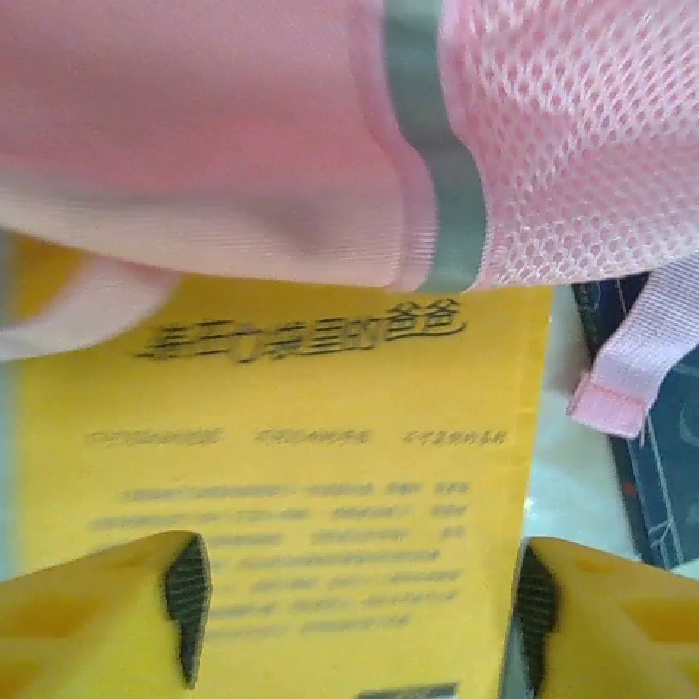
Q: How far apart are the fingertips and the yellow book at (324, 437)? Round it.
A: approximately 7 centimetres
